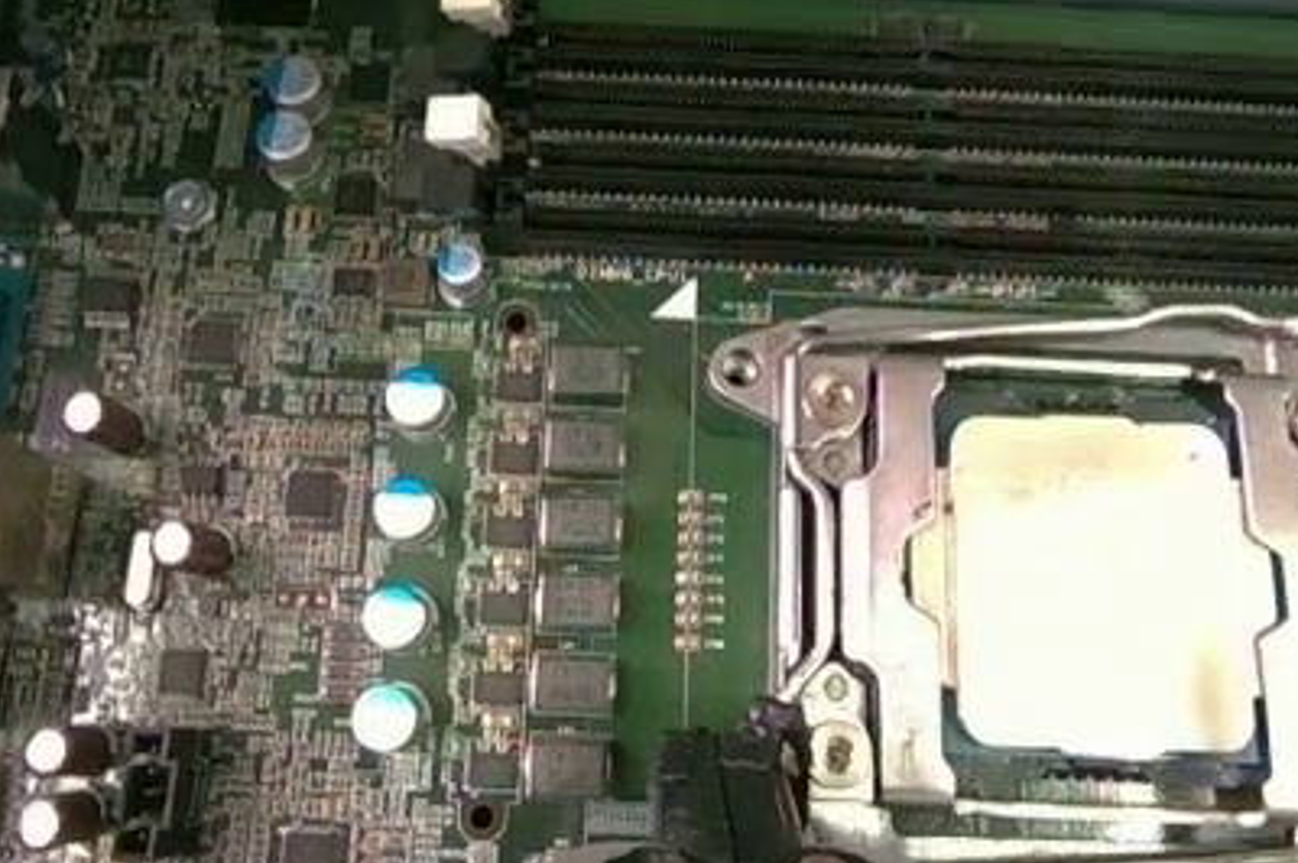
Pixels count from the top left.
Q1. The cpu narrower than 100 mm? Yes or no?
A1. Yes

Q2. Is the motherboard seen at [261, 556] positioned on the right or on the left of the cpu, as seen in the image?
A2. Left

